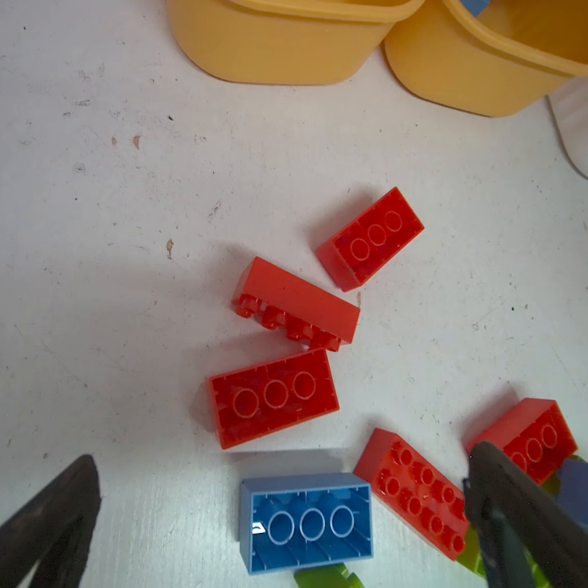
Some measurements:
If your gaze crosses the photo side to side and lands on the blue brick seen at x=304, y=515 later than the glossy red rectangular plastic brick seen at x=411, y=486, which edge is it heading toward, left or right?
left
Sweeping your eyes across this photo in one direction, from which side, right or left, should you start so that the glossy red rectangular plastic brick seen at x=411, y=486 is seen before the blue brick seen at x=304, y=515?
right
